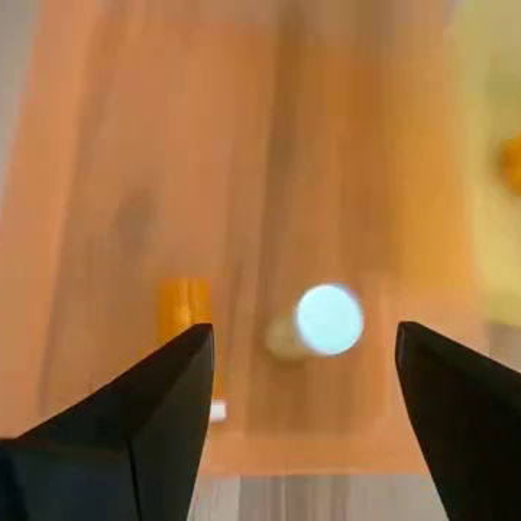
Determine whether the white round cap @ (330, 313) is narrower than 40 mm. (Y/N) Y.
